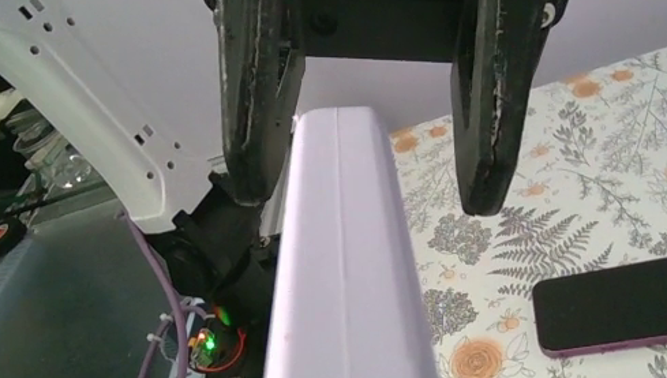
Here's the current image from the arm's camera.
Estimate the distance between the camera and the point at (553, 74).

29 inches from the camera.

Distance, the point at (220, 335) to the point at (29, 289)?

The distance is about 16 inches.

Please tell me whether the point at (580, 123) or the point at (184, 255) is farther from the camera.

The point at (580, 123) is more distant.

What's the camera depth reading for the point at (45, 216)?

37 inches, roughly.

